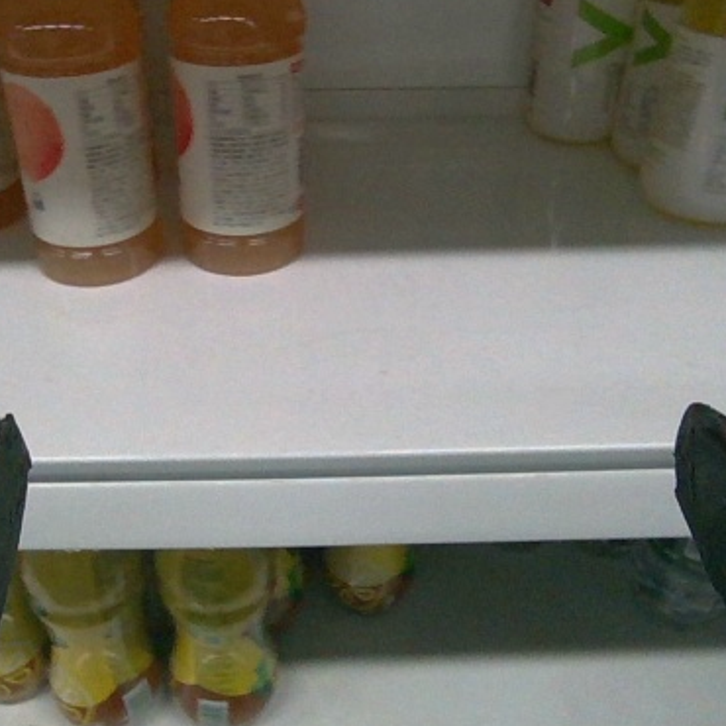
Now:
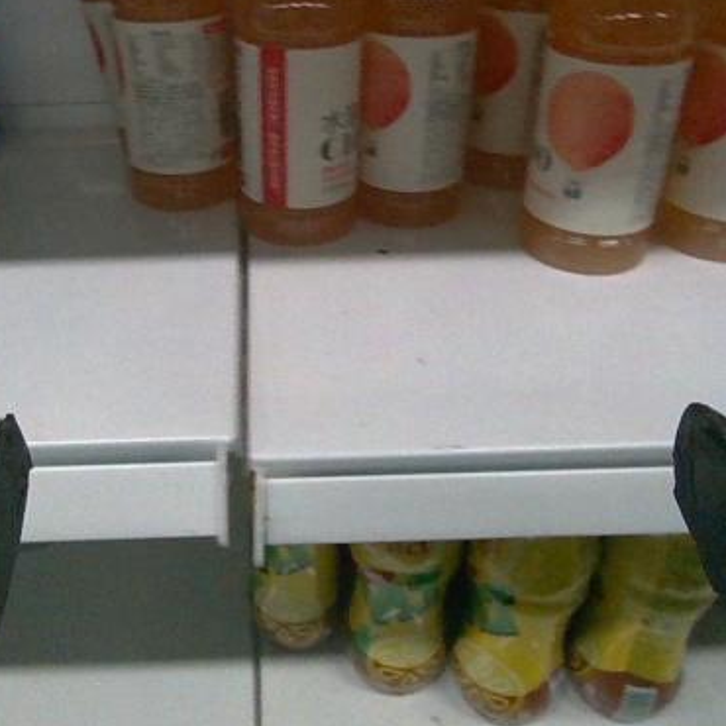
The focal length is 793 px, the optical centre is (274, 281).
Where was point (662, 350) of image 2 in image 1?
[79, 361]
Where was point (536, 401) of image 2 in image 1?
out of view
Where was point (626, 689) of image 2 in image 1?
[199, 702]
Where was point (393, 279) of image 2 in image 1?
out of view
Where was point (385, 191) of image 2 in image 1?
out of view
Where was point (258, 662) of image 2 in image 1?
out of view
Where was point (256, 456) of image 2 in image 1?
out of view
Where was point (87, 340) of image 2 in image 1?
out of view
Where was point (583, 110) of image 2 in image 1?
[22, 121]
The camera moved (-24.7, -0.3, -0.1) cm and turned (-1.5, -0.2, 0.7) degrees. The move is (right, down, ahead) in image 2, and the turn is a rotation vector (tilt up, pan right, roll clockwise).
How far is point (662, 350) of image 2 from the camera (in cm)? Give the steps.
Same point in image 1: (79, 361)
Lens distortion: small
Corrected for the turn = (79, 361) rotated by (1.5, 0.2, -0.7) degrees = (83, 342)
Shift in x = 83 - 662 = -579 px
Pixels from centre = 83 - 274 = -191 px
Depth = (focal length * move right - pixels from centre * move ahead) / shift = (793 * (-24.7) - (-191) * (-0.1)) / (-579) = (-19587.1 - 19.1) / (-579) = -19606.2 / (-579) = 33.9 cm
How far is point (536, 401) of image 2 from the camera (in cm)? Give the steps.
Same point in image 1: out of view, so can't triangulate
Depth by eye ~ 31.2 cm
